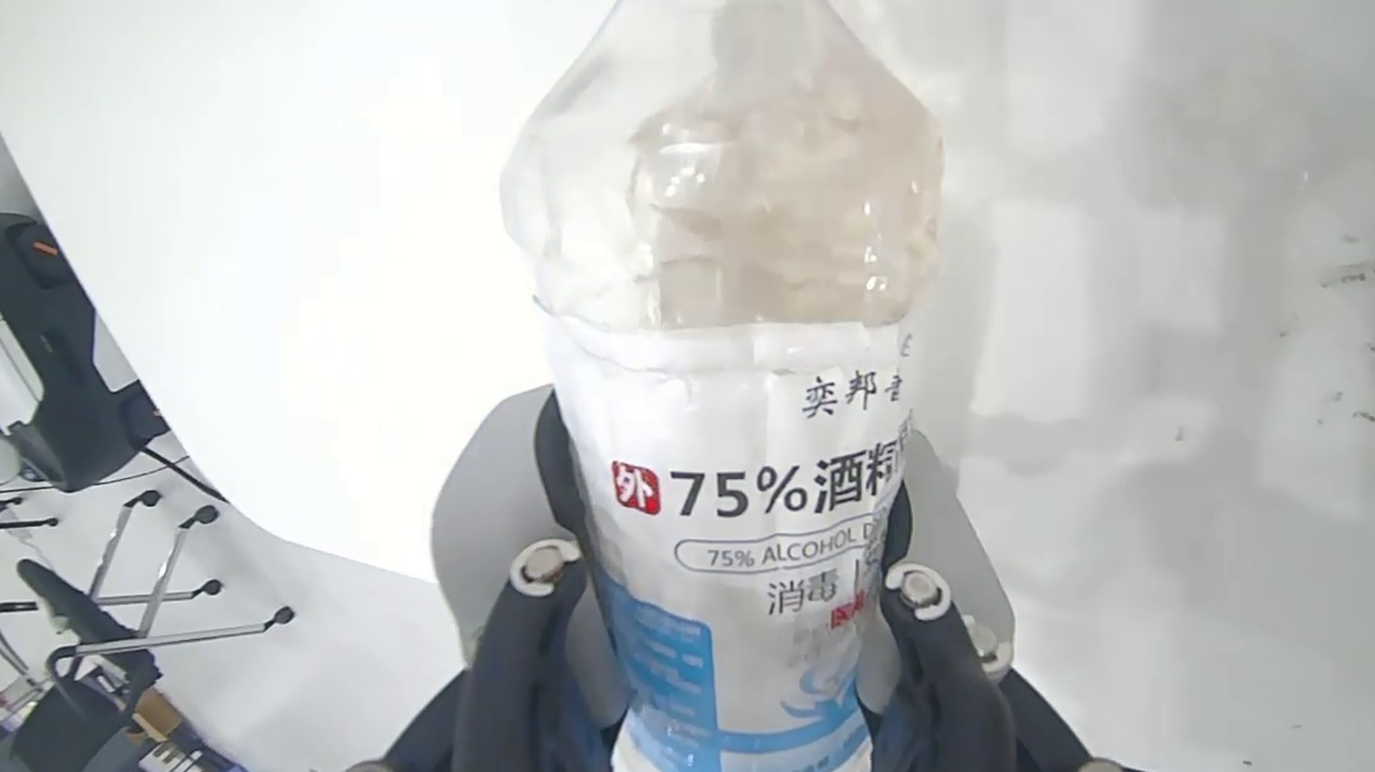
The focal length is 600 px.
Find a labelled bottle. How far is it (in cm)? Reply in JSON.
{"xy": [721, 196], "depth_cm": 6.6}
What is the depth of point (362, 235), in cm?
16.7
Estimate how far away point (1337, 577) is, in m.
0.119
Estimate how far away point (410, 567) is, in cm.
26.7
